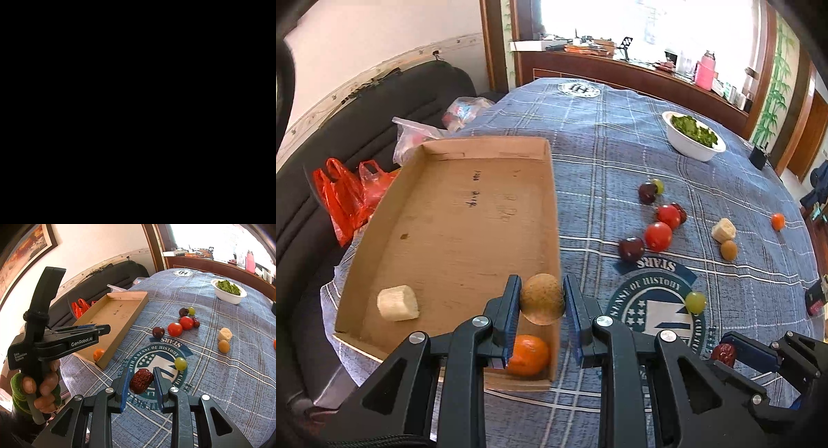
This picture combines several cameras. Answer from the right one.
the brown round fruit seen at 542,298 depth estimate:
10.4 centimetres
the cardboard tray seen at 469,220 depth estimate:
23.8 centimetres
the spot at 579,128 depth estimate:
38.3 centimetres
